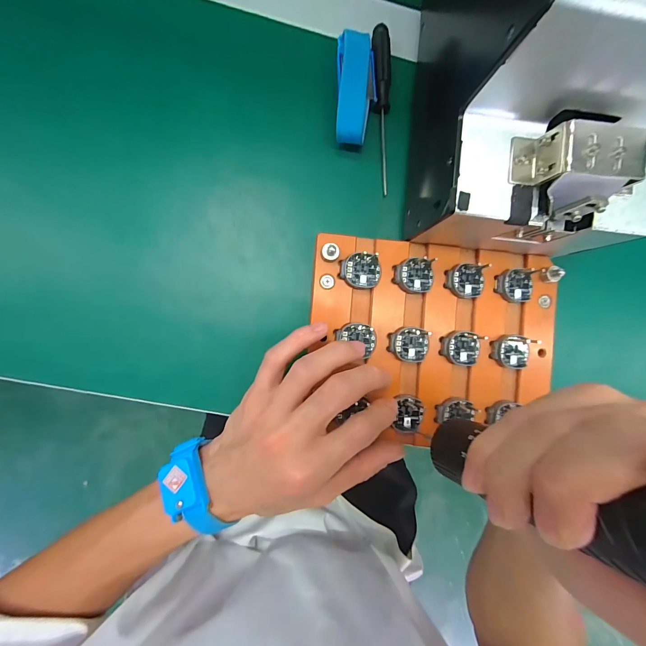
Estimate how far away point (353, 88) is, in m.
0.220
